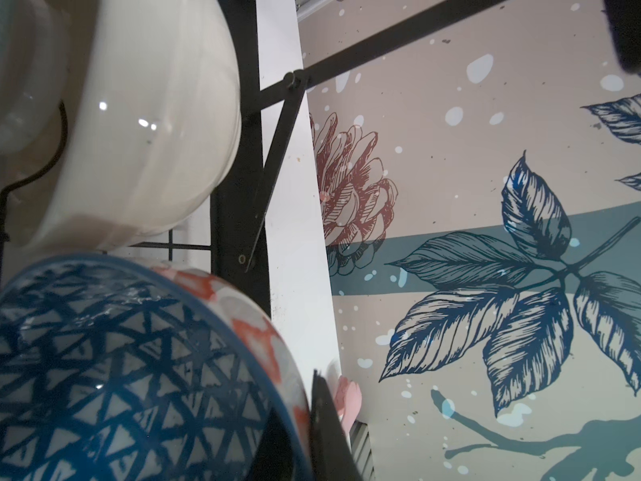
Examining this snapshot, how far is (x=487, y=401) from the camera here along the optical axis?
404 millimetres

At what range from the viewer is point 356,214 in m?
0.471

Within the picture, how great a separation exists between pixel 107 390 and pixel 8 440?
30 mm

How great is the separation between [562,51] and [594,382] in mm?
376

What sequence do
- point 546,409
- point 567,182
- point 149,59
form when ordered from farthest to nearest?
1. point 546,409
2. point 567,182
3. point 149,59

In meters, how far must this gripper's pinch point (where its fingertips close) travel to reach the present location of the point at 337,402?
0.299

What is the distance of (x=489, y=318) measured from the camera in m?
0.394

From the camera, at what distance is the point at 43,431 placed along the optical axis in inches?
3.75

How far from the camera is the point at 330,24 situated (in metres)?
0.473

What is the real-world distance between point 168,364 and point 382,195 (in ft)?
1.278

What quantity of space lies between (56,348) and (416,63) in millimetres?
492

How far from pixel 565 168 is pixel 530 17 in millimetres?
182

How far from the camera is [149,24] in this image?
61mm

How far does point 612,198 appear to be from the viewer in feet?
1.085

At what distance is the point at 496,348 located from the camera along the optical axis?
393 millimetres

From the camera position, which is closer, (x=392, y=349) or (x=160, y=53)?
(x=160, y=53)

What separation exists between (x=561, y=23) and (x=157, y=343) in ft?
1.679

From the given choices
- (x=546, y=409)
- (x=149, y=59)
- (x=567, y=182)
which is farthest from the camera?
(x=546, y=409)

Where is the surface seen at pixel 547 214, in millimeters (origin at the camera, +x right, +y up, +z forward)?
(282, 30, 358)

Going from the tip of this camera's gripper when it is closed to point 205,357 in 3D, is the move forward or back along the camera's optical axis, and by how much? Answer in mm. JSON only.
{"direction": "forward", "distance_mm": 23}

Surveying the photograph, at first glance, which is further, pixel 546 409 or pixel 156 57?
pixel 546 409

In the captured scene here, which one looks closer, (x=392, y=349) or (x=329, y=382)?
(x=329, y=382)

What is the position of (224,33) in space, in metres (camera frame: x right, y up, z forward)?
(-0.032, 0.064, 0.086)

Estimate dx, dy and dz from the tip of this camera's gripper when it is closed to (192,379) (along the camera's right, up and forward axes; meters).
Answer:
(-0.051, -0.010, 0.026)

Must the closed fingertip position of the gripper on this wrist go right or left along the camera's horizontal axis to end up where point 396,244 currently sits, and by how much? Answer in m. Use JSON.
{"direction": "right", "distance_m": 0.128}

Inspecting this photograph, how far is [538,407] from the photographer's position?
37.8cm

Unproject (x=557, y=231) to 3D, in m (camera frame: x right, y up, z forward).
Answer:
(0.291, 0.011, 0.354)
